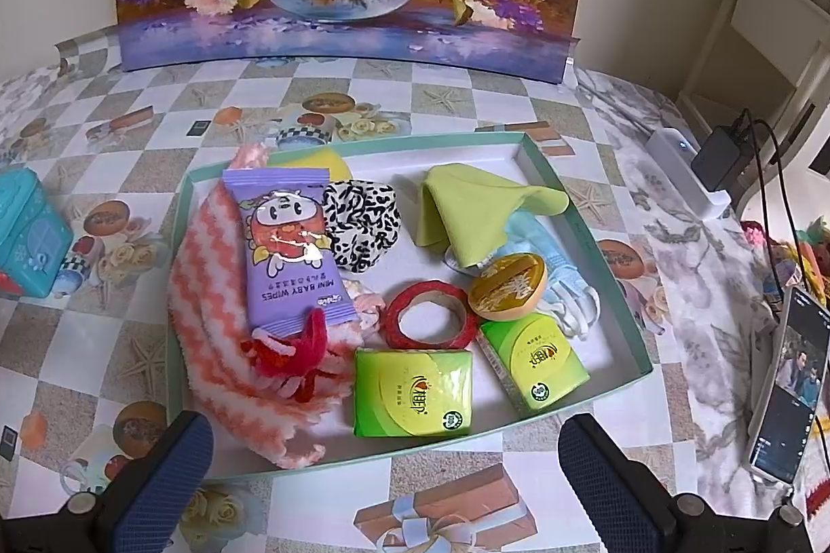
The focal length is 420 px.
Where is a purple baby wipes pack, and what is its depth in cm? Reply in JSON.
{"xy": [294, 256], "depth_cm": 21.6}
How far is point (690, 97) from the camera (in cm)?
47.0
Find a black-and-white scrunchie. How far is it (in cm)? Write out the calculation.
Pixel: (365, 222)
Endpoints: (357, 179), (370, 270)
Size in the image = √((370 − 357)² + (270 − 179)²) = 92 px
True size ≈ 5.9 cm
Depth = focal length × true size / size in the image = 420 × 5.9 / 92 = 26.9 cm
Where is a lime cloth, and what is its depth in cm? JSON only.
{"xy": [477, 208], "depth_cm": 25.5}
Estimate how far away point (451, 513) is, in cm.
20.9
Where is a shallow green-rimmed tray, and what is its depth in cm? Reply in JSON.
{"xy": [581, 233], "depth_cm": 28.6}
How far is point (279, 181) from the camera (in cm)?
22.7
